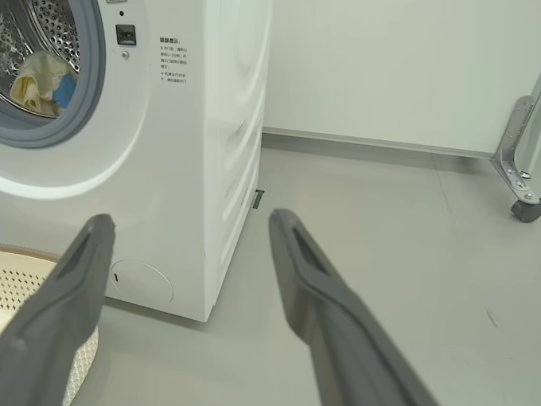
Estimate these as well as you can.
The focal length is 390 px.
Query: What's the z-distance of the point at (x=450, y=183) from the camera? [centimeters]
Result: 113 cm
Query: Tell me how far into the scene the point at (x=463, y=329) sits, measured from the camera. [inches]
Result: 29 in
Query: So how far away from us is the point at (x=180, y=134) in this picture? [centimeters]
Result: 44 cm
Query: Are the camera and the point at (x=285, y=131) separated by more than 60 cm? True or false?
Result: true
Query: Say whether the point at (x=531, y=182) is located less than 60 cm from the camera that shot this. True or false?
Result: false
